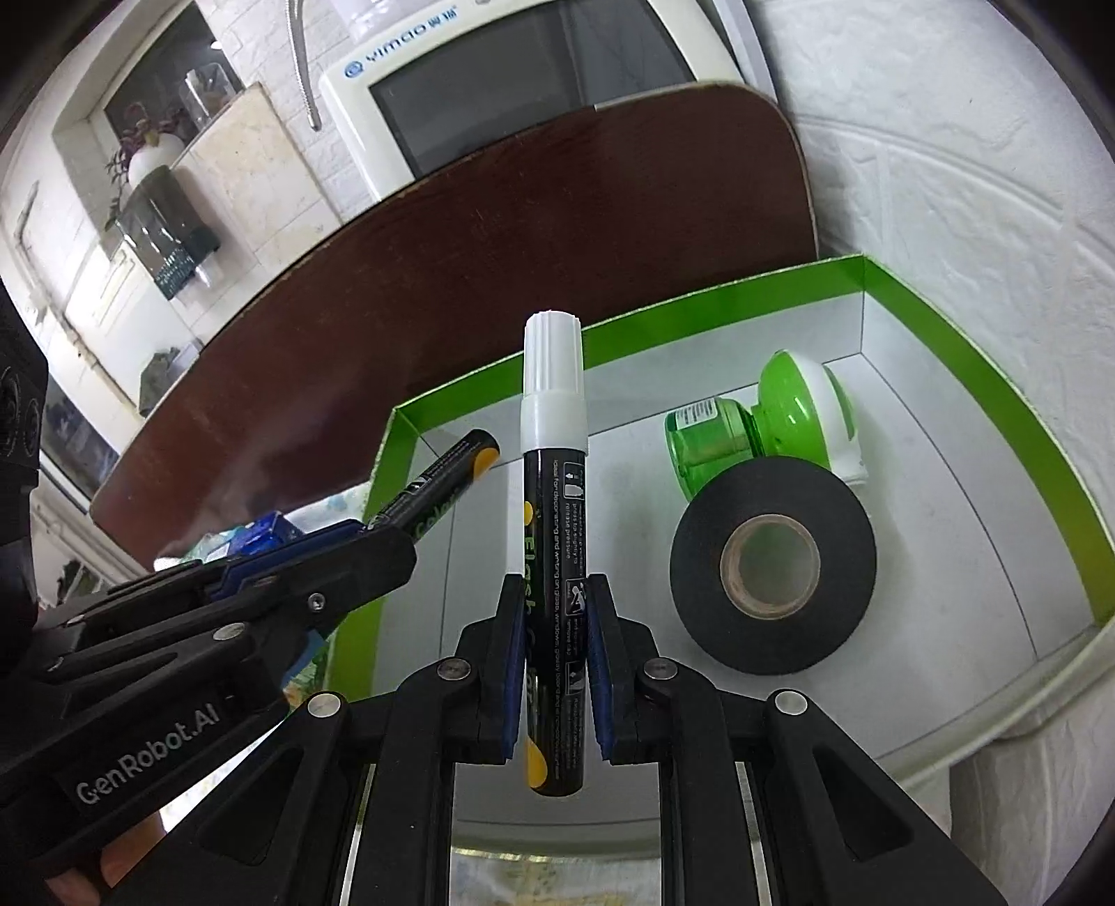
**Quick one: is the marker at x=551, y=417 under 3cm wide? Reply YES or NO.**
YES

**Along the viewing direction, how far away is the marker at x=551, y=417, in cm? A rough figure will do.**
Its depth is about 11cm.

